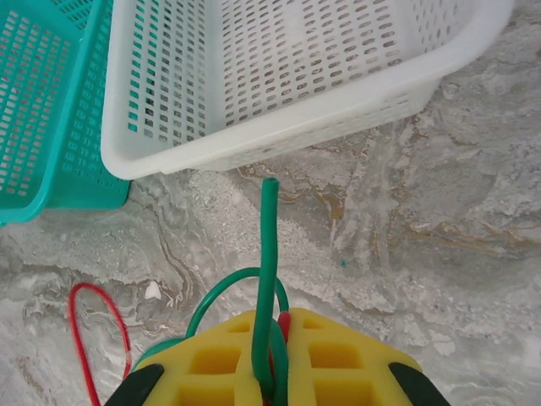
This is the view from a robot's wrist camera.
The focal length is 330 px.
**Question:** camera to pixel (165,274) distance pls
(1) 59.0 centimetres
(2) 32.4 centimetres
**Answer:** (2)

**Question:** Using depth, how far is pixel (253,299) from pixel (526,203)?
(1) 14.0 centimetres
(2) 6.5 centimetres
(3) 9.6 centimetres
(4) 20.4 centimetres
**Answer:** (4)

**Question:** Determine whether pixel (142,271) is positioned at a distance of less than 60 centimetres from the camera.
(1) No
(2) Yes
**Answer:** (2)

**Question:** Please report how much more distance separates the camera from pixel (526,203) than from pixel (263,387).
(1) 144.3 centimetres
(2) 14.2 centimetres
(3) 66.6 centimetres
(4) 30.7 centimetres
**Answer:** (2)

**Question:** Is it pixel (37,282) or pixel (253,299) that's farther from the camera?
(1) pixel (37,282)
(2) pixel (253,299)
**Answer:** (1)

